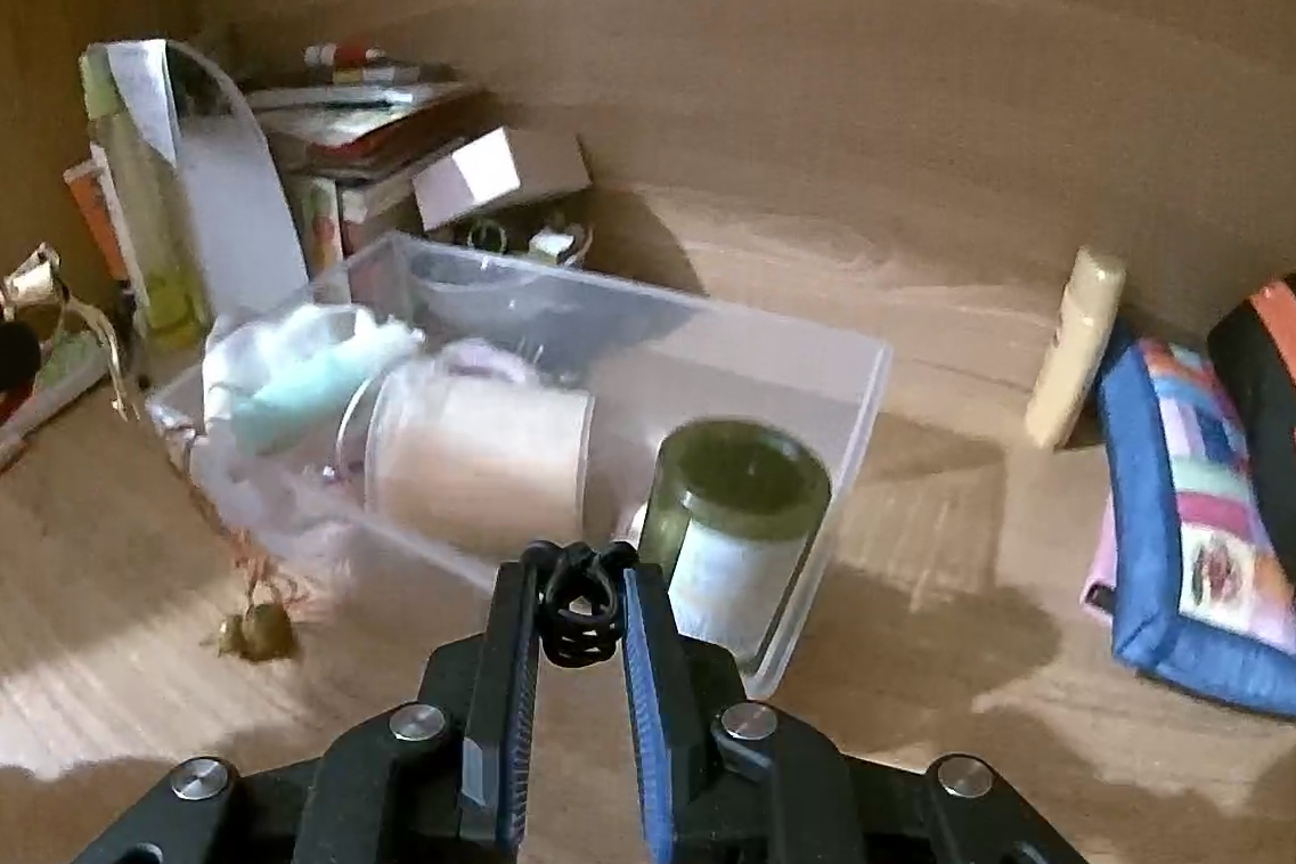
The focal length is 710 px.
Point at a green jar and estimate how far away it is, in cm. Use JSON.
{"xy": [738, 507], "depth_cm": 15.9}
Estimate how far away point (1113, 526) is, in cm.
23.3
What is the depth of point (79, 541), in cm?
30.3
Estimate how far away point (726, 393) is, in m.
0.307
